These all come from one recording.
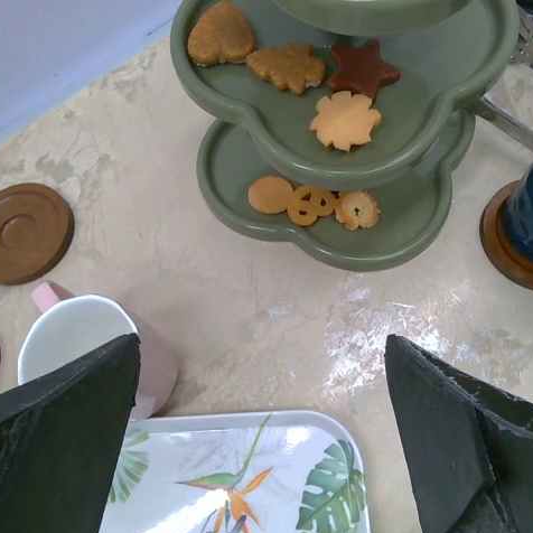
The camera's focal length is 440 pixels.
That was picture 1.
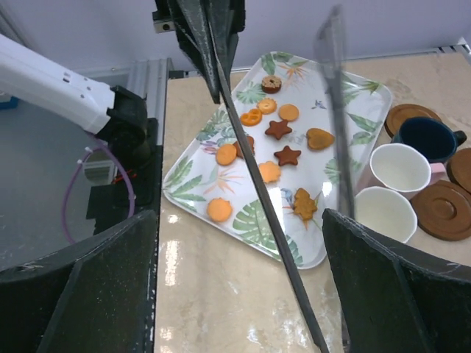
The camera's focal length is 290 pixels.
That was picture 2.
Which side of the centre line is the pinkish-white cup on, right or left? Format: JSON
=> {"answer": "right"}
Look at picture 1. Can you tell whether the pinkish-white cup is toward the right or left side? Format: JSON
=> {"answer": "left"}
